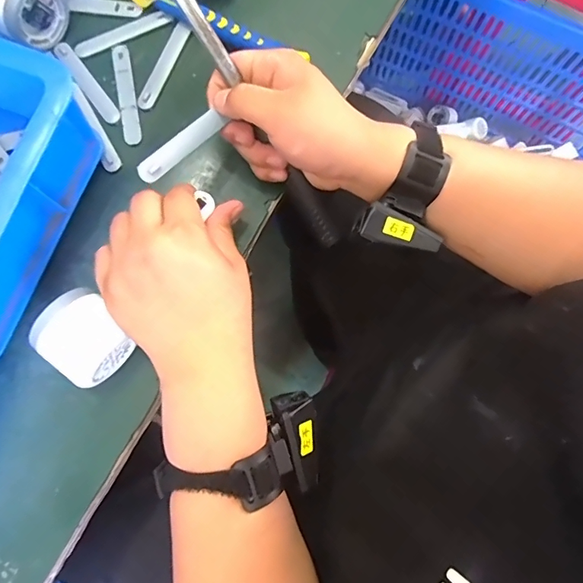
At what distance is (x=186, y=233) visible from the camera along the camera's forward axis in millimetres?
280

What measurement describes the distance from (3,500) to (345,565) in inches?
10.67

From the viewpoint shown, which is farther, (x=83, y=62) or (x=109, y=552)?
(x=109, y=552)

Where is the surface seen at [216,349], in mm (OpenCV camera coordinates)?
(-48, 37, 284)

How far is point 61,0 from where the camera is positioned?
388 millimetres

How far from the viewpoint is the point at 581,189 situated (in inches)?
13.23

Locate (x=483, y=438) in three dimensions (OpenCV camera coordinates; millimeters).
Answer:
(117, 89, 269)

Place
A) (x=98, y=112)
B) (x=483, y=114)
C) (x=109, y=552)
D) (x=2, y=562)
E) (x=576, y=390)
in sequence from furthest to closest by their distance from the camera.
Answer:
1. (x=483, y=114)
2. (x=109, y=552)
3. (x=98, y=112)
4. (x=2, y=562)
5. (x=576, y=390)

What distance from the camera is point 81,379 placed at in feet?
1.05

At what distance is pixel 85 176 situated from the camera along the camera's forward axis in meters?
0.37

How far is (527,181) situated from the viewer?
0.33 meters

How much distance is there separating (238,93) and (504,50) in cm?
85.6

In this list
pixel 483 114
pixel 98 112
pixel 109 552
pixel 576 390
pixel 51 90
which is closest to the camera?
pixel 576 390

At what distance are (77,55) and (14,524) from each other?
0.40m

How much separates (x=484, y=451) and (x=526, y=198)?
18.9 centimetres

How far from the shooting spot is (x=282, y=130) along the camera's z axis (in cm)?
30.5

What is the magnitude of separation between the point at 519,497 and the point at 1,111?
47.4cm

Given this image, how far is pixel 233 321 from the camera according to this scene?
29.9 cm

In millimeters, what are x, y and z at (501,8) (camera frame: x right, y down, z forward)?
(391, -527, 827)

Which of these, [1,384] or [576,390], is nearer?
[576,390]

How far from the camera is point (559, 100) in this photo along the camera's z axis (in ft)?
3.14

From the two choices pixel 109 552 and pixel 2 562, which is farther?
pixel 109 552

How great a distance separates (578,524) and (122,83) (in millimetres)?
450
